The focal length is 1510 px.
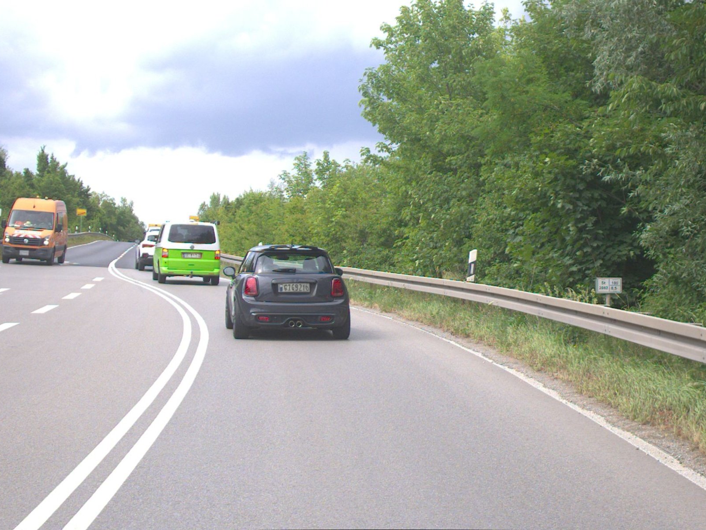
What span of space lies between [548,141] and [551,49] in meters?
2.93

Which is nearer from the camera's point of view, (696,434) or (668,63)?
(696,434)

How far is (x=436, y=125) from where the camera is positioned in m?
35.9

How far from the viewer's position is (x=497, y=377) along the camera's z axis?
53.2 ft

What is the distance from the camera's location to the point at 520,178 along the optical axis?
102 feet

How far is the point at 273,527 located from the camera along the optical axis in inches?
310

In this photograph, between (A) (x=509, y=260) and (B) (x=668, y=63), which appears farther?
(A) (x=509, y=260)

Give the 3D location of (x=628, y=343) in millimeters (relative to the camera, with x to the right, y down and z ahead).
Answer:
(3125, 883, 17100)

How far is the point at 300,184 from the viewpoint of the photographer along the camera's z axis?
62659mm

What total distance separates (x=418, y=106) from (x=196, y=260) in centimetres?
1076

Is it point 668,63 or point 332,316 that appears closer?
point 332,316

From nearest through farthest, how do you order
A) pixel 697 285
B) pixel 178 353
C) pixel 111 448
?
pixel 111 448 < pixel 178 353 < pixel 697 285

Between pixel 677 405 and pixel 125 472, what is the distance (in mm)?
4880

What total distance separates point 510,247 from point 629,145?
18.6ft

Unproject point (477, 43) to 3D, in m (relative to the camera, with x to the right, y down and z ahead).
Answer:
(2.98, -5.26, 36.06)

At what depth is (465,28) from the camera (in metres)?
36.0

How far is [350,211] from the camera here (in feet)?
159

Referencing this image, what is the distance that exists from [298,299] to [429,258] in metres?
15.4

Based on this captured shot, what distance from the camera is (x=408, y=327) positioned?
25.2m

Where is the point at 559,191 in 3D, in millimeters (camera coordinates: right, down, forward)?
(3679, -1311, 26862)

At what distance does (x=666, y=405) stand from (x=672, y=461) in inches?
86.2

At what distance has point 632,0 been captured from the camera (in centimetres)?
2051

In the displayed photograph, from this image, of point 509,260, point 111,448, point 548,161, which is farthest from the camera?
point 509,260
